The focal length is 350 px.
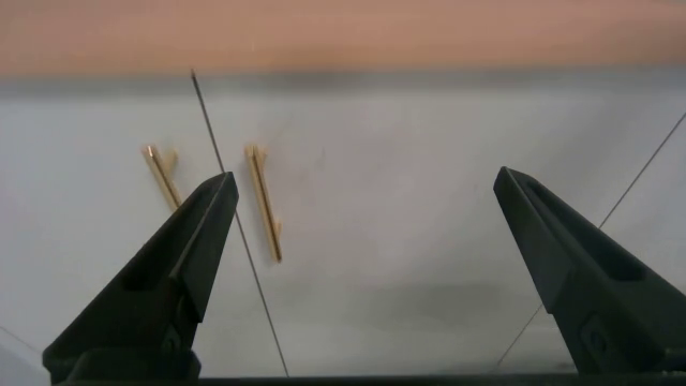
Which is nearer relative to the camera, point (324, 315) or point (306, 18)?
point (306, 18)

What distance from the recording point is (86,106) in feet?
0.886

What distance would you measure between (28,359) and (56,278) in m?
0.319

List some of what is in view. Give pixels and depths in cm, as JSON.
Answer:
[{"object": "wooden counter", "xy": [343, 31], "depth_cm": 22.4}, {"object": "grey cabinet doors", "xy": [430, 214], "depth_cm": 36.4}]

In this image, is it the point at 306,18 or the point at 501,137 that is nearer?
the point at 306,18

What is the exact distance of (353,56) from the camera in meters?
0.239

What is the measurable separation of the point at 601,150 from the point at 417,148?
0.167 metres

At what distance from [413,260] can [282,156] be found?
8.40 inches

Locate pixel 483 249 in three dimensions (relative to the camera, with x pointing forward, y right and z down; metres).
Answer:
(0.410, 0.167, 0.062)

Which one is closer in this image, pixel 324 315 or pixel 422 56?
pixel 422 56

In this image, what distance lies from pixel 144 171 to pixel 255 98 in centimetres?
13.7

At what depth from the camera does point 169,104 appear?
10.60 inches

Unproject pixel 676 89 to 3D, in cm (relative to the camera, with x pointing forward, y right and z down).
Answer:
(26.9, 26.0, -8.3)

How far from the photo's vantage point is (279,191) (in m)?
0.337

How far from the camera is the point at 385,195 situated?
343 millimetres

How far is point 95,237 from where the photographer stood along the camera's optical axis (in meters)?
0.389

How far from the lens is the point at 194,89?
260 mm

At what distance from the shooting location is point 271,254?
1.356ft
